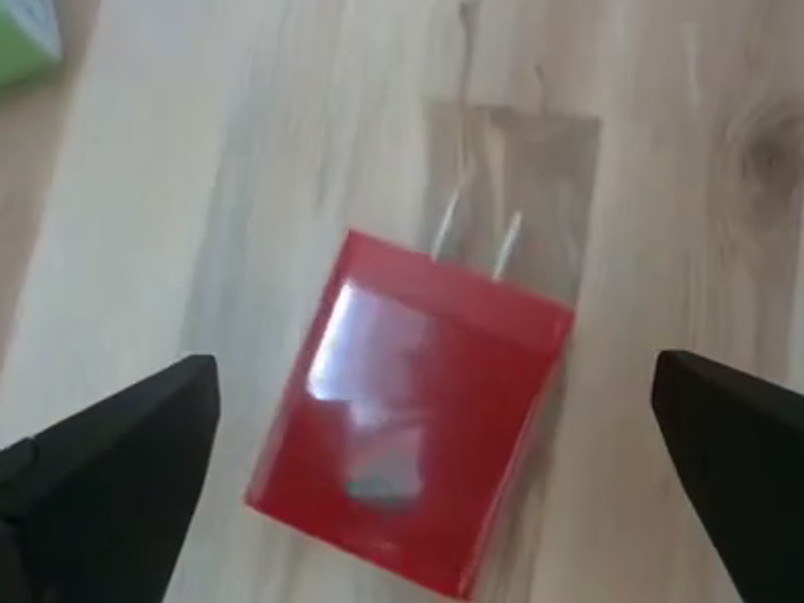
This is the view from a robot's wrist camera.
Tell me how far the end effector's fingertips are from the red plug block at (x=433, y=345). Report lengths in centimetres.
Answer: ~1.4 cm
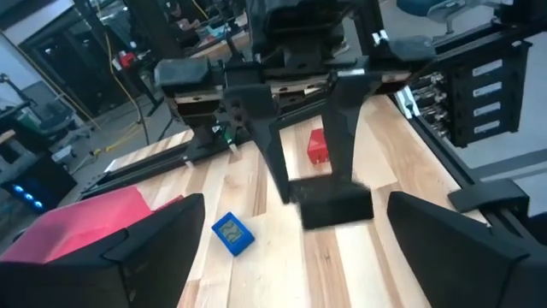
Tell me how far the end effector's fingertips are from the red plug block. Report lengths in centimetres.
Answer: ~31.7 cm
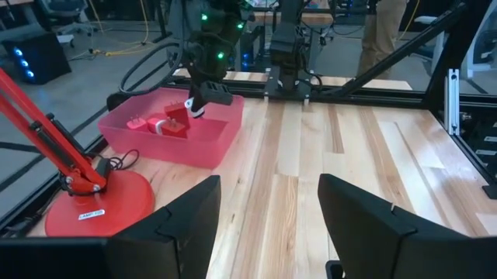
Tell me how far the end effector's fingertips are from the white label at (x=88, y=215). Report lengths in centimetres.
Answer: ~36.0 cm
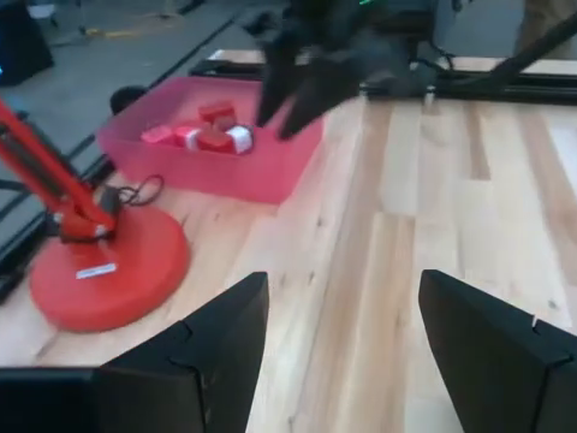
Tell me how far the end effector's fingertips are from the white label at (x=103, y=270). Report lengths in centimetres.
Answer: ~33.5 cm
